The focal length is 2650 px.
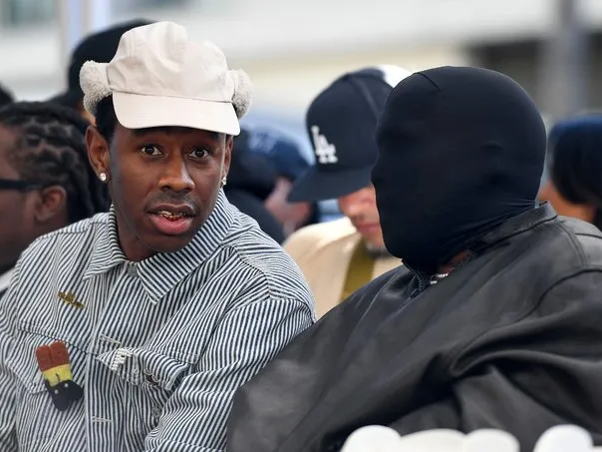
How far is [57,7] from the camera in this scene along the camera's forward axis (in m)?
11.0

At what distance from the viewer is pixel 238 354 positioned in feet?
16.5

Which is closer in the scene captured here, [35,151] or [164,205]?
[164,205]

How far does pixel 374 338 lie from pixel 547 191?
337cm

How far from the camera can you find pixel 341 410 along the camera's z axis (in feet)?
14.7

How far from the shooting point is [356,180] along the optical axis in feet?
24.2

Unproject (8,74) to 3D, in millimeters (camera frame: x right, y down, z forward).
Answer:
(-3726, -1930, 33805)

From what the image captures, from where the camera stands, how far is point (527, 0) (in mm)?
30209

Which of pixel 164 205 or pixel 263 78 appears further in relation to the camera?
pixel 263 78

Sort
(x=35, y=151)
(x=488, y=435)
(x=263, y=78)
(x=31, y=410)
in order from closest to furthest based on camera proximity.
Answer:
(x=488, y=435) < (x=31, y=410) < (x=35, y=151) < (x=263, y=78)

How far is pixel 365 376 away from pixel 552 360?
1.57ft

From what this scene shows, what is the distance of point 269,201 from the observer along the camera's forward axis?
1061 cm

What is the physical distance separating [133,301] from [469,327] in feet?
4.13

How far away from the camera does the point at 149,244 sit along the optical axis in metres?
5.39

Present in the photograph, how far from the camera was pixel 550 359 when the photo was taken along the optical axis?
416 cm

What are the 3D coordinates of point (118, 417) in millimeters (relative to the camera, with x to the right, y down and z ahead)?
(-367, 384, 5331)

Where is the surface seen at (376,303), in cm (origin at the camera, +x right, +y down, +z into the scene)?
(14, 15, 497)

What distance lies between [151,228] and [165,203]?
102 millimetres

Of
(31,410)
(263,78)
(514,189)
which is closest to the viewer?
(514,189)

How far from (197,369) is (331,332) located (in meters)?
0.27

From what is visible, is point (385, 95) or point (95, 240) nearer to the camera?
point (95, 240)

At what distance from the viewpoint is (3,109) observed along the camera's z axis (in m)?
7.63

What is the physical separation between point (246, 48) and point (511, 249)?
29.8 metres
